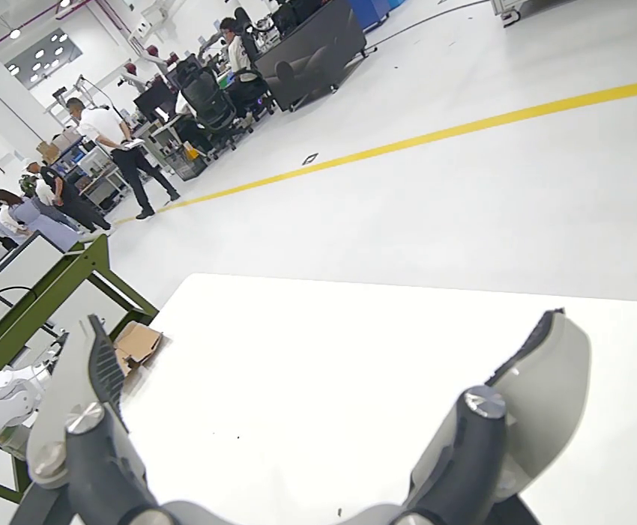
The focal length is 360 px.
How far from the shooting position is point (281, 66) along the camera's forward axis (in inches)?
114.29

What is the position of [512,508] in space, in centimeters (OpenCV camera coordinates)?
(4.5, 5.7, 7.7)

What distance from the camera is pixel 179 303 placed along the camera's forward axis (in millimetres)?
767

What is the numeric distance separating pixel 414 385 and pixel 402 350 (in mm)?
47

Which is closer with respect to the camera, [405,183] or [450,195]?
[450,195]

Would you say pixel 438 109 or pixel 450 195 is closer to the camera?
pixel 450 195

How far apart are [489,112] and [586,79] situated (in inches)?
16.41

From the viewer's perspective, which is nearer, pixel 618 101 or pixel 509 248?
pixel 509 248

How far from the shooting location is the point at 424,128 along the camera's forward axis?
2.102 metres

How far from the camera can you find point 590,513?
0.212 m

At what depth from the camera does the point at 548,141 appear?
147.8cm

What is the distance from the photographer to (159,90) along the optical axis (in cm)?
323.7

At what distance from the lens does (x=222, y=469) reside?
15.86 inches

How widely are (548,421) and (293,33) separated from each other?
10.659ft

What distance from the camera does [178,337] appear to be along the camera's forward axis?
0.670 meters

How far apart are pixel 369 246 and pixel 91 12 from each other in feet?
20.035

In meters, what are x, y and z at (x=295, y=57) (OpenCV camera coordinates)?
(-0.182, -1.620, 2.883)
